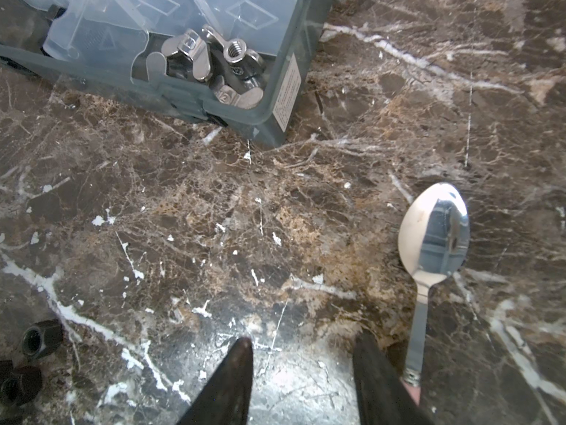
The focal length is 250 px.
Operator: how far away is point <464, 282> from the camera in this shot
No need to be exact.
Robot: About 130 mm from the camera.
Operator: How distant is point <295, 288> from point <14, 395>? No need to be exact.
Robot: ~218 mm
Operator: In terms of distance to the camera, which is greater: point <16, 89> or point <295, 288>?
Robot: point <16, 89>
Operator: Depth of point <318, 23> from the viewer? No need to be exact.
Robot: The depth is 158 mm.
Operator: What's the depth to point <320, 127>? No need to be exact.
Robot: That's 167 mm.
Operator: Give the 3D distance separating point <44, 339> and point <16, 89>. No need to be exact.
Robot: 224 mm or so.
